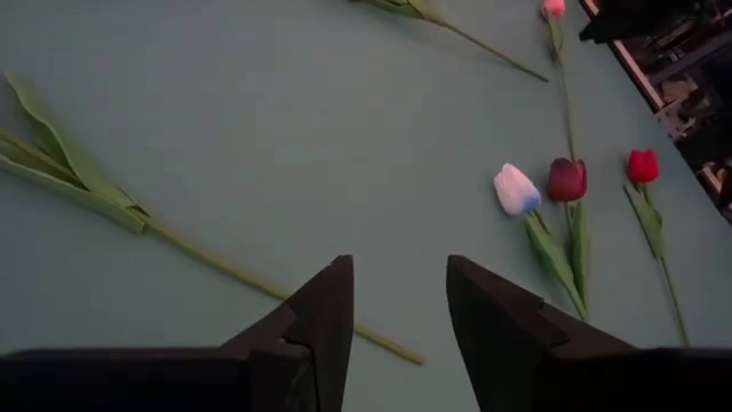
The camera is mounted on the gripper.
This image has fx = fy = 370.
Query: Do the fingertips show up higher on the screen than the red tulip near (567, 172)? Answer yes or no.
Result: no
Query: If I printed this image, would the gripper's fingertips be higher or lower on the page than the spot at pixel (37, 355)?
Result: higher
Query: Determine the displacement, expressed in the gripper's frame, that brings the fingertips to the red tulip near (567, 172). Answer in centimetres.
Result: right: 19.5, then down: 3.8, then forward: 27.6
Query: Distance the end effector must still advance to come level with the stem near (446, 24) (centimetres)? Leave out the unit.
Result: 35.6
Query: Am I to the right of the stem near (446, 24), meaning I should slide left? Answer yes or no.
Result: no
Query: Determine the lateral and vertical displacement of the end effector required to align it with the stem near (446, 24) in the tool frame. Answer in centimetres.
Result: right: 7.5, then up: 10.8
